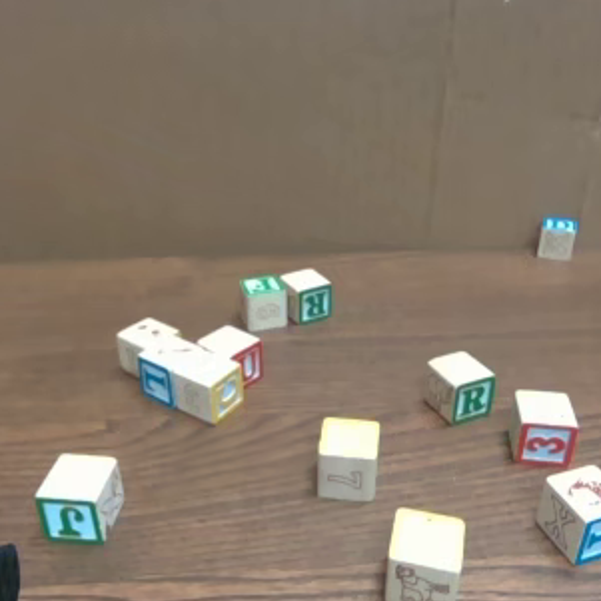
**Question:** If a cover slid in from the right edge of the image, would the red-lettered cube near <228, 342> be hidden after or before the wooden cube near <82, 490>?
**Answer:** before

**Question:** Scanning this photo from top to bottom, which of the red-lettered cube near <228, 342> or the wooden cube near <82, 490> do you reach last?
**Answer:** the wooden cube

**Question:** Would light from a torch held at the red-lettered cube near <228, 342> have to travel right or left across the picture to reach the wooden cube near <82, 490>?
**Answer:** left

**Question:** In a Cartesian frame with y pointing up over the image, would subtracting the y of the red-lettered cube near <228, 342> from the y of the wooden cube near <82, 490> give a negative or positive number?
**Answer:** negative

